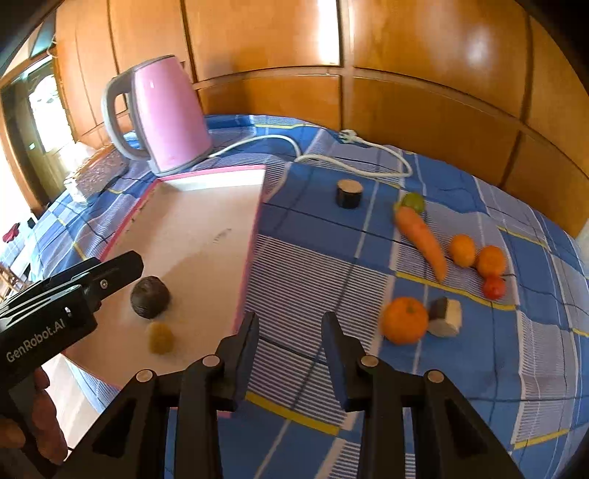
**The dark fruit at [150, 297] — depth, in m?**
About 0.171m.

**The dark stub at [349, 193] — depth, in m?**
About 0.260m.

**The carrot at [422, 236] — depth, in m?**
About 0.214m.

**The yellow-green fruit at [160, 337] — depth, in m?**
About 0.154m.

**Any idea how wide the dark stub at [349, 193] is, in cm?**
About 3.2cm across.

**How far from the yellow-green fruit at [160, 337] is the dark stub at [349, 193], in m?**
Around 0.249m.

